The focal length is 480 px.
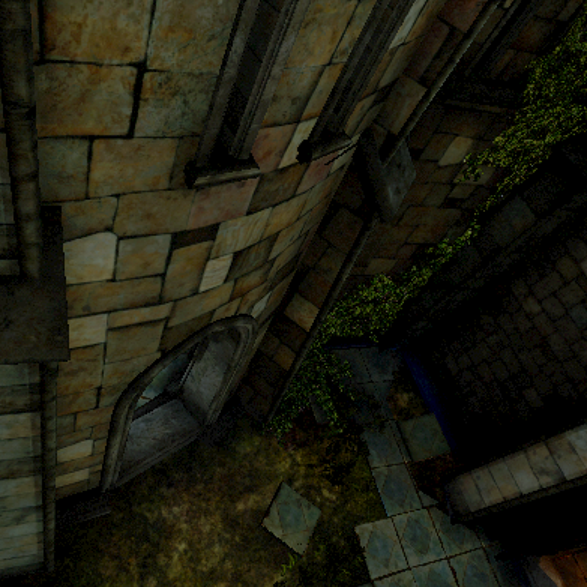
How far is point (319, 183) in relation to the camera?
4.52 meters

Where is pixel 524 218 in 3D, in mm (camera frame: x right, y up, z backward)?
(3698, 1264, -8246)

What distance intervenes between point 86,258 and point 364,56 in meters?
2.39

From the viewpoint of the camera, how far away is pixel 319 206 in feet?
16.7

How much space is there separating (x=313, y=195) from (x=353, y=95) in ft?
4.12

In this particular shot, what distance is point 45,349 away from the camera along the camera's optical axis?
2829 millimetres

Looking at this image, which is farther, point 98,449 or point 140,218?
point 98,449

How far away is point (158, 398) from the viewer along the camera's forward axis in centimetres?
849

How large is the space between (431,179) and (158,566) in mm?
7223

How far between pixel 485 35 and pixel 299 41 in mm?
4330

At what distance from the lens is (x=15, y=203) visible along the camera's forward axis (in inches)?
87.2

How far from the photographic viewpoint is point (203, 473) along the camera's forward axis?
27.4 ft

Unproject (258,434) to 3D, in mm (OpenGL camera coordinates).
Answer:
(-676, -2523, -8912)

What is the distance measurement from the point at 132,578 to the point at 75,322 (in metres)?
5.13

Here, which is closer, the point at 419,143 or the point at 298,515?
the point at 419,143

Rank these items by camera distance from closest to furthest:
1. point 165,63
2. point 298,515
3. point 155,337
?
point 165,63 → point 155,337 → point 298,515

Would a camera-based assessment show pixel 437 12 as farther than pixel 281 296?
No

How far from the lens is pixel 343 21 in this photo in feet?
8.94

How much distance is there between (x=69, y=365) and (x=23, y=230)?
218cm

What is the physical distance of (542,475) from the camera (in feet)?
26.4

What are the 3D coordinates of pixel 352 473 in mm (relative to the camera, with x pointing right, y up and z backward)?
(993, -3207, -9127)

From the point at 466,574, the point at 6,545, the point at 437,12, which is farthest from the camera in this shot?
the point at 466,574

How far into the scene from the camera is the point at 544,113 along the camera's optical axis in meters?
7.10
